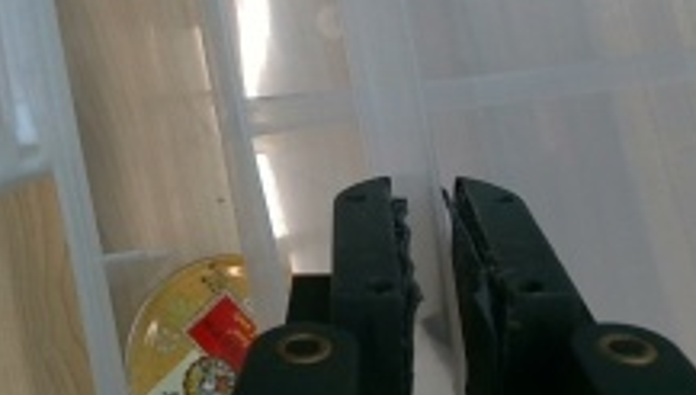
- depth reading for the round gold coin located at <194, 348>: 9.1 inches
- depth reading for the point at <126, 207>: 10.1 inches
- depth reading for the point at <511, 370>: 3.0 inches
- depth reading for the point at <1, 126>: 6.8 inches
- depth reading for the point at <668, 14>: 7.9 inches
